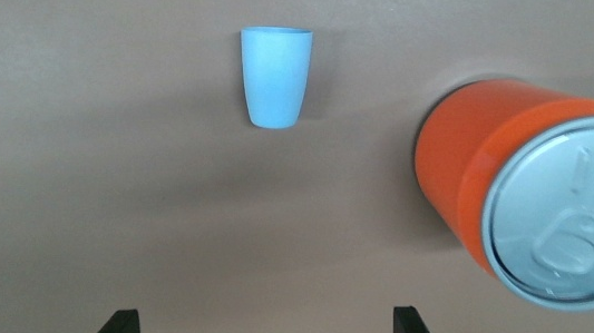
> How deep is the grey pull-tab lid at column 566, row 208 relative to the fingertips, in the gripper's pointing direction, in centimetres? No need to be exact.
17
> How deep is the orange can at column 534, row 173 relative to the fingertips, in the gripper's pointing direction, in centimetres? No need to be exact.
17
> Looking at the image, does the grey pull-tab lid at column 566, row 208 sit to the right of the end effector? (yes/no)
Yes
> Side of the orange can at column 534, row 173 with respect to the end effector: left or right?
right
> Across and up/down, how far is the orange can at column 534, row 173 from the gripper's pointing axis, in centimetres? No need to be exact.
right: 20 and up: 3
